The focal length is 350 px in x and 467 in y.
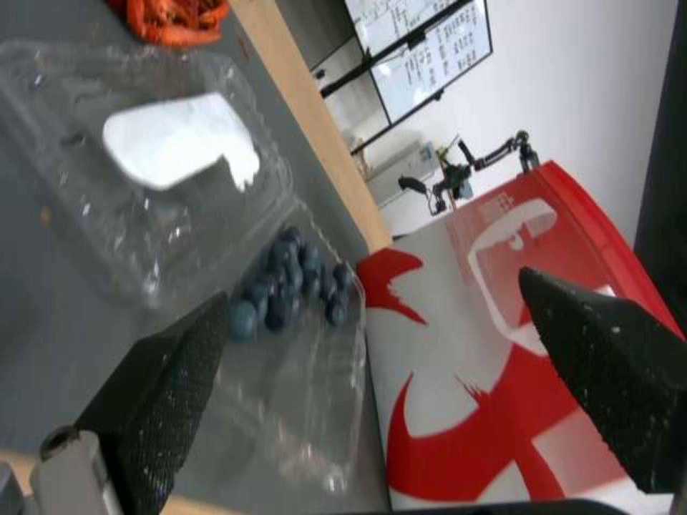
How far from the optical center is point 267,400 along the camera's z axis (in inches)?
8.87

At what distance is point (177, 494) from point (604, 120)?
3.944 m

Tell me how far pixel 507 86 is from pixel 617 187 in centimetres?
168.2

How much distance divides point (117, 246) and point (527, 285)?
171mm

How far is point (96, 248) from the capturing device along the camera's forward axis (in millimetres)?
147

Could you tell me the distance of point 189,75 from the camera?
261 mm

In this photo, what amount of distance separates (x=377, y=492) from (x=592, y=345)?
12.03 inches

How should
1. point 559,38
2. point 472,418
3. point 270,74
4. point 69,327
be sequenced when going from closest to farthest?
1. point 69,327
2. point 472,418
3. point 270,74
4. point 559,38

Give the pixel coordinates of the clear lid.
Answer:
(168, 139)

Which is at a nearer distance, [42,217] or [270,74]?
[42,217]

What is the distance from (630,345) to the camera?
74 millimetres

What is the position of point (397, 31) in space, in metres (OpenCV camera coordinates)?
(0.369, -1.170, 2.363)

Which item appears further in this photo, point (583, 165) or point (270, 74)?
point (583, 165)

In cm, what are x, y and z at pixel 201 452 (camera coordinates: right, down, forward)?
(-6.8, 6.9, 16.5)

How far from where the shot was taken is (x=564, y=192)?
15.76 inches

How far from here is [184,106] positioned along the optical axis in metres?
0.217

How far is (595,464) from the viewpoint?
0.974ft

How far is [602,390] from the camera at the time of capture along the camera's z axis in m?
0.082
